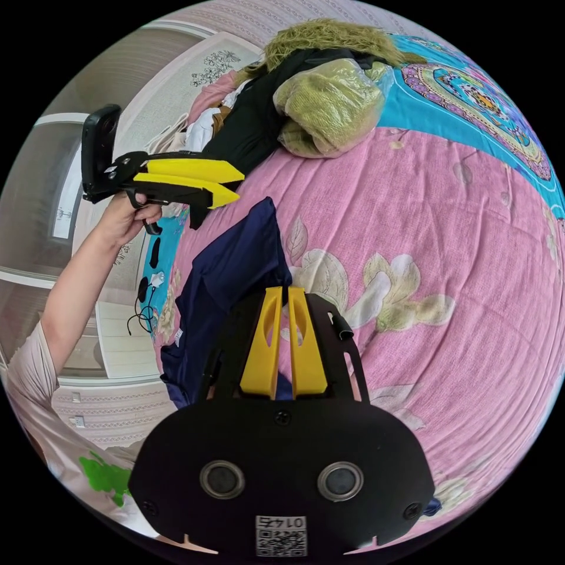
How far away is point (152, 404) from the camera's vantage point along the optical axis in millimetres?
1057

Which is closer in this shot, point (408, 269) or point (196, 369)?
point (408, 269)

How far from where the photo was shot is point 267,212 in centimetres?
21.1

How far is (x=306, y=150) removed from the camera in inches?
6.51

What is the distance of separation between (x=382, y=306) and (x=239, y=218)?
241 millimetres

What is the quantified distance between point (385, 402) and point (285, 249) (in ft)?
0.642

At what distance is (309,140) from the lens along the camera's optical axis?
153 millimetres

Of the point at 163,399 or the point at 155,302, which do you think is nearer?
the point at 155,302

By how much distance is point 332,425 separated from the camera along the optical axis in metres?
0.041

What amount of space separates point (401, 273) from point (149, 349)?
1.768 m

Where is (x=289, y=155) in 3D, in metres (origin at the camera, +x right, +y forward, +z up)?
(0.014, 0.210, 0.207)

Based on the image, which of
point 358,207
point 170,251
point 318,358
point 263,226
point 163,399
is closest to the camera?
point 318,358

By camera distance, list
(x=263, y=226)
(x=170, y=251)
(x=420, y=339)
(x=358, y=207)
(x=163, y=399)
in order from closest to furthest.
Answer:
(x=420, y=339) → (x=358, y=207) → (x=263, y=226) → (x=170, y=251) → (x=163, y=399)

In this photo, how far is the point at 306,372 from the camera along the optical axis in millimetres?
64

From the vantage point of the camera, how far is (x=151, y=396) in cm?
111.9

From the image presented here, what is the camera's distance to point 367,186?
5.51 inches

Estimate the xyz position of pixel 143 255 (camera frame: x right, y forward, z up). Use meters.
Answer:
(-0.791, 0.752, 0.191)

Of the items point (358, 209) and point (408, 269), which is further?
point (358, 209)

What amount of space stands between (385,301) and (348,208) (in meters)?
0.100

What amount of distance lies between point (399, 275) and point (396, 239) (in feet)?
0.107

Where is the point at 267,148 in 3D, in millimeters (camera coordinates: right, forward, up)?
(-20, 210, 224)

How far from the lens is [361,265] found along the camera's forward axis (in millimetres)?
141

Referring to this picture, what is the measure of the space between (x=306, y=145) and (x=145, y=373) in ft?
6.686
